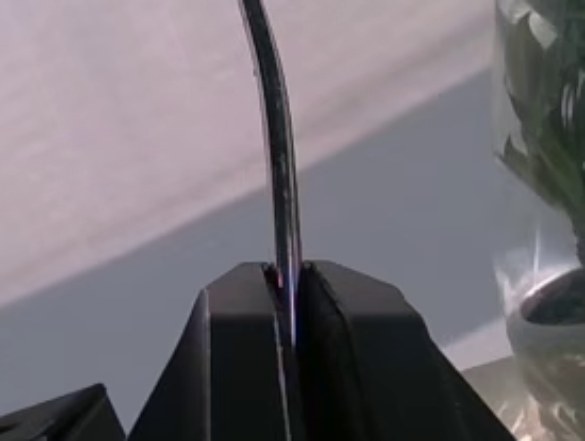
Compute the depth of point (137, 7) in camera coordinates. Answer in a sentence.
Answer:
The camera is 31 in from point (137, 7).
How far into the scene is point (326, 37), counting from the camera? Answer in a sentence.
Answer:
That's 31 in.
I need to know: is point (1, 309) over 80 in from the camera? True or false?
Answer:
false
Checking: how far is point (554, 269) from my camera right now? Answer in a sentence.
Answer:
The camera is 18 in from point (554, 269).
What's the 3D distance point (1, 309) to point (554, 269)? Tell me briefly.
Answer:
Somewhere around 24 in.
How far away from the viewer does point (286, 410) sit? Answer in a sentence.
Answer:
Point (286, 410) sits about 3 in away.
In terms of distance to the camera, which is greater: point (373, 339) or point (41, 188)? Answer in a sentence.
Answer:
My answer is point (41, 188).
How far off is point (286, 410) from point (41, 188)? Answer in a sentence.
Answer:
I'd say 32 in.
